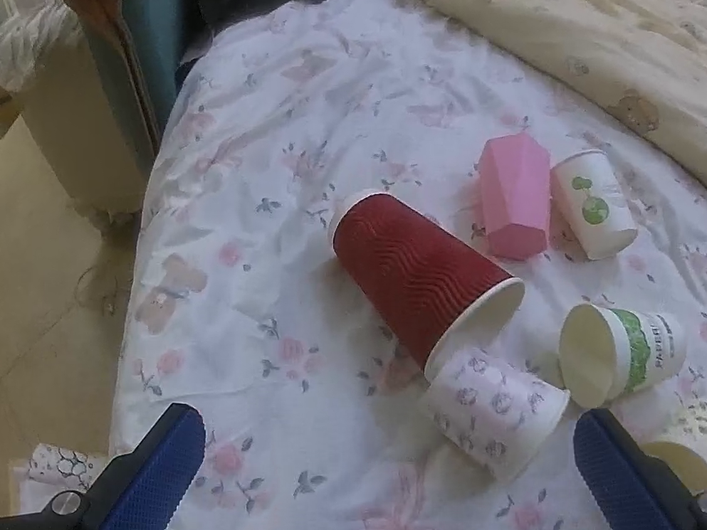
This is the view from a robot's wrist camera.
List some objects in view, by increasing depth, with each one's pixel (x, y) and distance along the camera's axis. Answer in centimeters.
1. white patterned paper cup: [499, 414], 22.5 cm
2. red paper cup: [438, 295], 24.9 cm
3. green and white paper cup: [606, 354], 25.8 cm
4. green and white paper cup: [586, 190], 34.6 cm
5. white patterned paper cup: [65, 468], 48.5 cm

